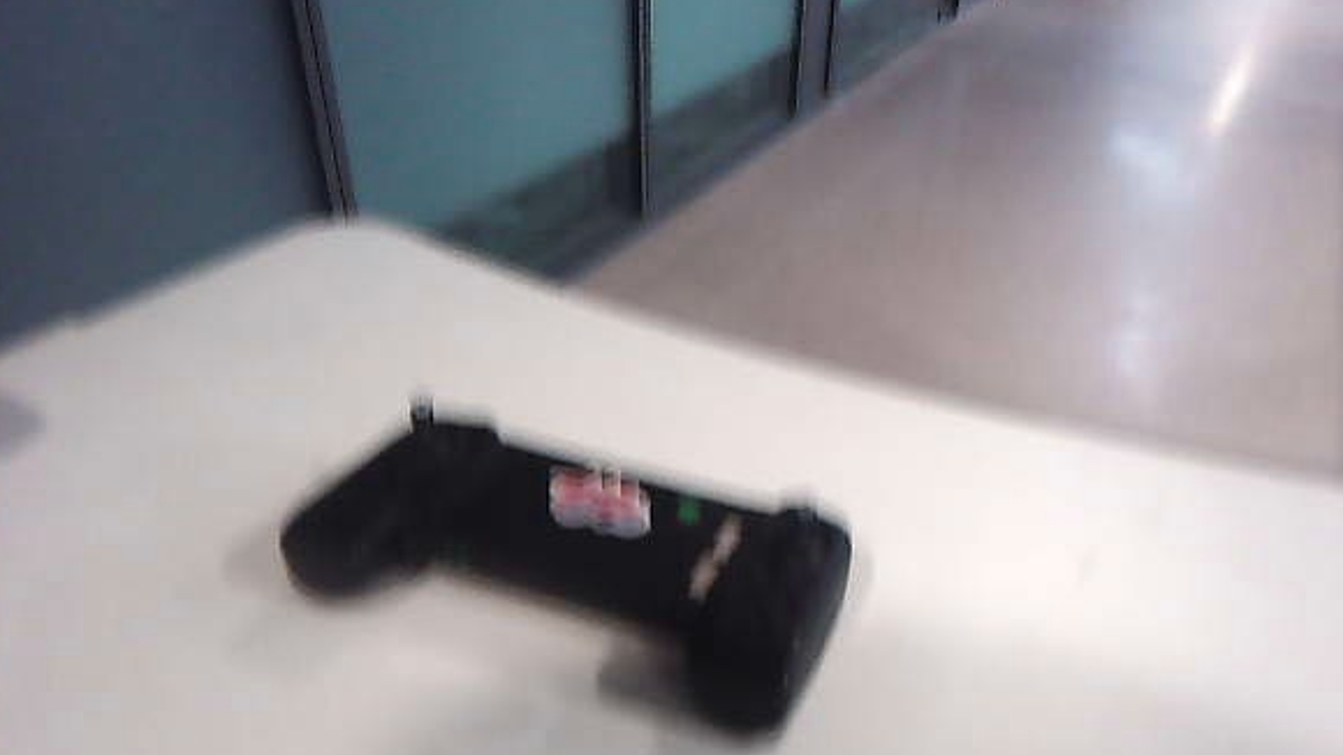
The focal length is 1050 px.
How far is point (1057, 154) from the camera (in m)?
3.219
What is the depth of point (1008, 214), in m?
2.816
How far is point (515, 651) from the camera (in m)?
0.418
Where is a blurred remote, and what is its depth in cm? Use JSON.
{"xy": [586, 559], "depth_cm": 42.3}
